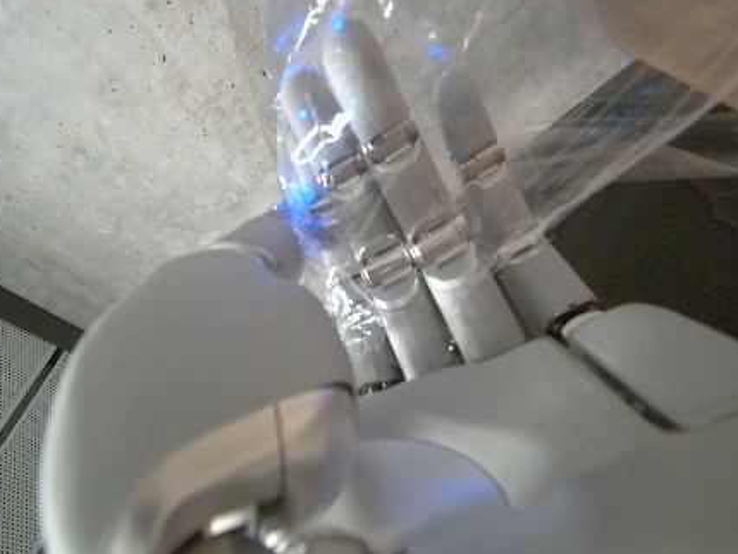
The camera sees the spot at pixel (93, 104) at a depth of 80cm.
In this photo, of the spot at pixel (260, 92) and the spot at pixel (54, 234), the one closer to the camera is the spot at pixel (260, 92).
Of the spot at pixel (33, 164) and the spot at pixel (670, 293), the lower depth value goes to the spot at pixel (670, 293).
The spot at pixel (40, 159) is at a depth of 86cm.
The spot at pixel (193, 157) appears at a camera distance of 87cm.
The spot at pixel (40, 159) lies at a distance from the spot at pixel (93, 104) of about 19cm.
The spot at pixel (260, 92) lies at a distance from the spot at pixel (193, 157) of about 22cm.
